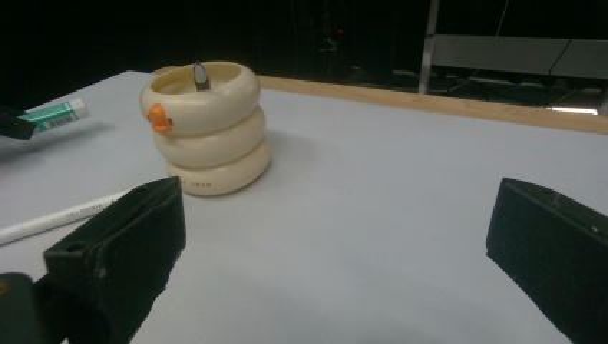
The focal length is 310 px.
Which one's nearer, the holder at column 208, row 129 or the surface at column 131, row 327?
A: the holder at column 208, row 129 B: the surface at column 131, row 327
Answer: B
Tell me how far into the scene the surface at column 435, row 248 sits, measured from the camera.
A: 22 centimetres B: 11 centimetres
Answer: A
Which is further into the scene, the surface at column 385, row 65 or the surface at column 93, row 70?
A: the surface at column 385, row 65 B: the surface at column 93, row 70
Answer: A
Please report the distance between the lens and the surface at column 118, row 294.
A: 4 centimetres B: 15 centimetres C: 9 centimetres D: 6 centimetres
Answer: D
